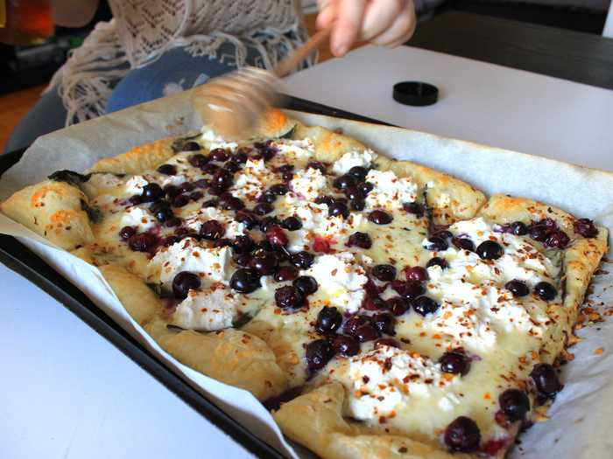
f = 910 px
Could you tell me how long the black plastic lid at (415,93) is in the real world? Approximately 0.054 m.
Tell me how far into the scene the black plastic lid at (415,93) sits, measured from the camera. Approximately 1.087 m.
So how far is the wooden honey dipper handle at (301,52) from the honey dipper at (246,91)? Approximately 0.058 m.
